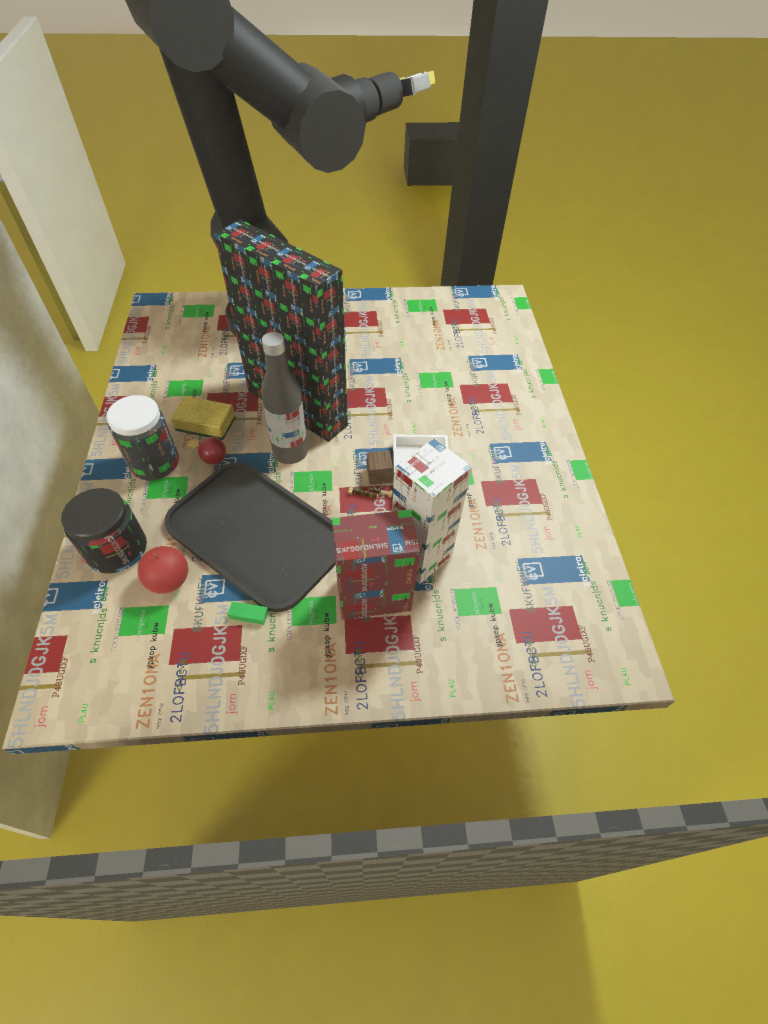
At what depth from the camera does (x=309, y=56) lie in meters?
3.811

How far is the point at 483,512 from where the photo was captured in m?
0.930

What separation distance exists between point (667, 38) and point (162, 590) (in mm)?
5429

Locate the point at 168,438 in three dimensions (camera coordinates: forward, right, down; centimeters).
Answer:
(91.7, -33.8, -11.5)

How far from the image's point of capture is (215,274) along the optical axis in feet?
7.723

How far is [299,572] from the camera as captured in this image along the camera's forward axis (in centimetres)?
85.4

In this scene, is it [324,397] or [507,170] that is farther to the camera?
[507,170]

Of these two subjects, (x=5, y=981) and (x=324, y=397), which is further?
(x=5, y=981)

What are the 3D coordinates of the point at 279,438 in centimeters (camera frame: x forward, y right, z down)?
(92.8, -16.6, -11.7)

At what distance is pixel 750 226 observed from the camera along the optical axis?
2683mm

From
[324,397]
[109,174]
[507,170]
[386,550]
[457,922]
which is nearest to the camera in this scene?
[386,550]

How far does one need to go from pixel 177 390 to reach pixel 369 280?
1.501 m

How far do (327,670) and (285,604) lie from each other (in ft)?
0.363

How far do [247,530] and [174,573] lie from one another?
13.6 centimetres

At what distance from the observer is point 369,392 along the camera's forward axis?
1084 mm

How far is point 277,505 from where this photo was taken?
92.4 centimetres

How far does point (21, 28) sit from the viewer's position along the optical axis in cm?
166.7
